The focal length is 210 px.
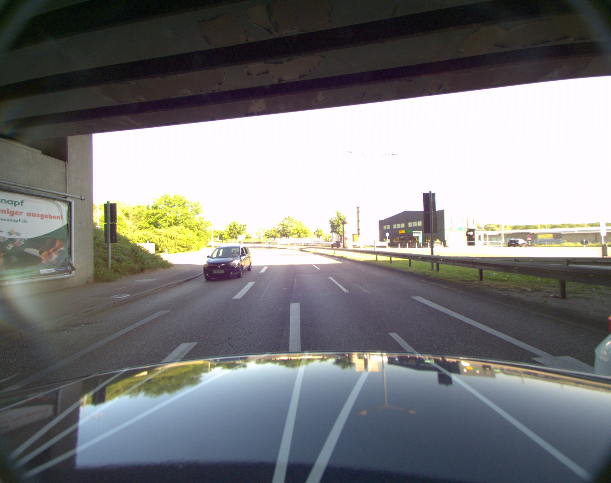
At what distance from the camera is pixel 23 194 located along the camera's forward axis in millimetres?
6425

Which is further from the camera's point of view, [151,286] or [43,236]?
[151,286]

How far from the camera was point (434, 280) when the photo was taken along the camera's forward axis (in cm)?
774

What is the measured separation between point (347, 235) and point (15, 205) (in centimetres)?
2972

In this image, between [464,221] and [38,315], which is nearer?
[38,315]

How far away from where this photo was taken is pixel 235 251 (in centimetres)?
1143

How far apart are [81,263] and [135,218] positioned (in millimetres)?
53626

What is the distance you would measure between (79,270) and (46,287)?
1.09 metres

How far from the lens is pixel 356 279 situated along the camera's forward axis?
932 cm

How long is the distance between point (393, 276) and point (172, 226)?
57769mm

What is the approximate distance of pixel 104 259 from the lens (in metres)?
10.7

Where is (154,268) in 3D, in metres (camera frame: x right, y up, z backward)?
(-9.15, -1.49, -12.93)

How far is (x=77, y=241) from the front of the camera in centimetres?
790

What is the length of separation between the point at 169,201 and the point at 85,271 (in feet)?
180

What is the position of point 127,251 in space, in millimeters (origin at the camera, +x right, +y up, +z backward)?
(-11318, -470, -13574)

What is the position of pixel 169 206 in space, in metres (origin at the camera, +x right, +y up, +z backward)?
(-33.87, 9.16, -52.83)

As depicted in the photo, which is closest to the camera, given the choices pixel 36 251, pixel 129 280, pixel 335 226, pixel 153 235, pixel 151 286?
pixel 36 251

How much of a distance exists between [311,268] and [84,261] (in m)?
10.7

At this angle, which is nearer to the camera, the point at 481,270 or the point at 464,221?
the point at 481,270

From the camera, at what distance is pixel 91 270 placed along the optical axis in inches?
330

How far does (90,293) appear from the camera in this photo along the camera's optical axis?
7407mm

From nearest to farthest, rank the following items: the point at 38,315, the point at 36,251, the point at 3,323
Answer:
1. the point at 3,323
2. the point at 38,315
3. the point at 36,251

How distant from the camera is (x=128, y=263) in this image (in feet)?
39.0
